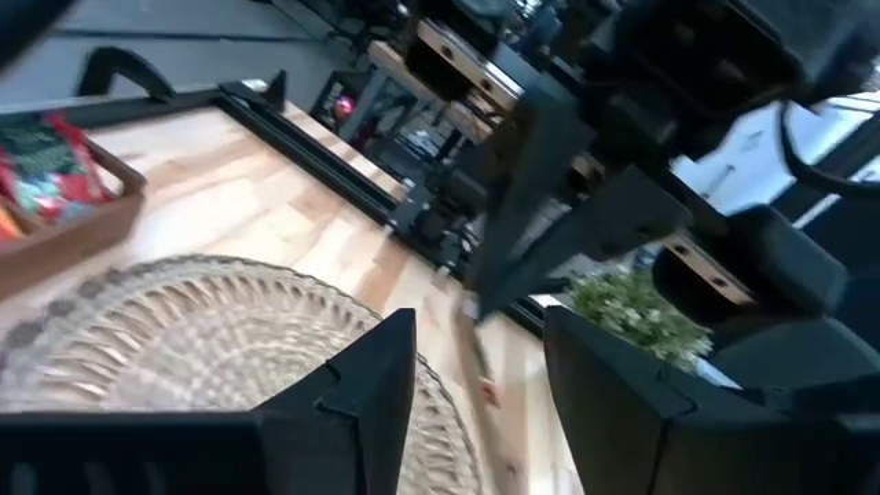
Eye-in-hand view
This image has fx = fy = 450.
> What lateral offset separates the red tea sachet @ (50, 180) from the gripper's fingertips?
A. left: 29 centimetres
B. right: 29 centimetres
A. left: 29 centimetres
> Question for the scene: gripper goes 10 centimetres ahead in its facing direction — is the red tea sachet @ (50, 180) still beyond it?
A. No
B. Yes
B. Yes
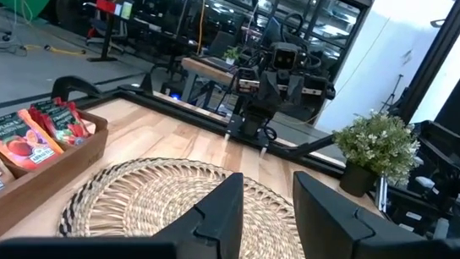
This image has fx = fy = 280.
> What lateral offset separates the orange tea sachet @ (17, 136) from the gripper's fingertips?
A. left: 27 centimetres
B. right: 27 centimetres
A. left: 27 centimetres
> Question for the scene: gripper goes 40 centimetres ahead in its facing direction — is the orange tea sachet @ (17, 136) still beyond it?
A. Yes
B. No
B. No
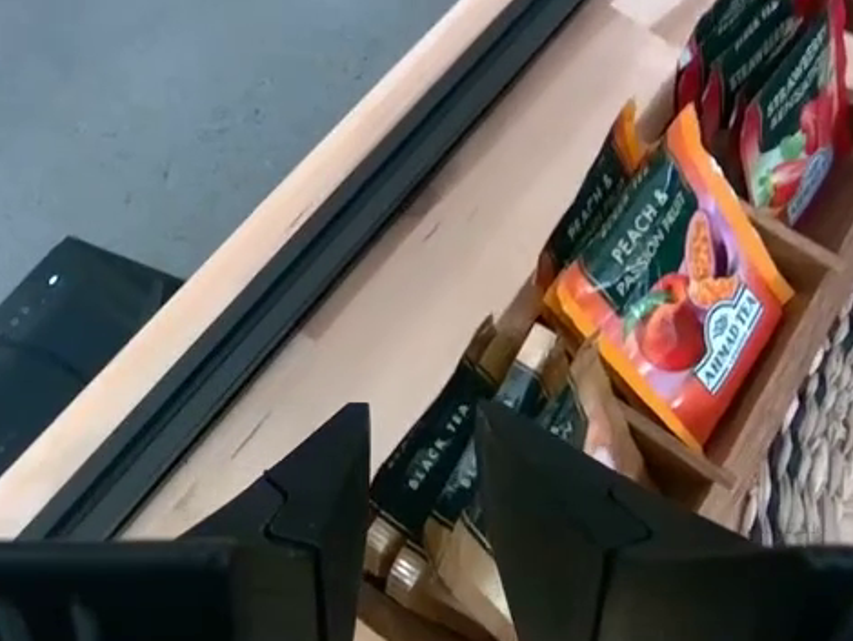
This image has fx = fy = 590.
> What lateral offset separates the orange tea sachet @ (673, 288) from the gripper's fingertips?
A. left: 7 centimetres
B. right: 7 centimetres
B. right: 7 centimetres
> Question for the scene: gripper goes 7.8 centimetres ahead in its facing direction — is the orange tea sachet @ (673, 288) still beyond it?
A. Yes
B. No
B. No
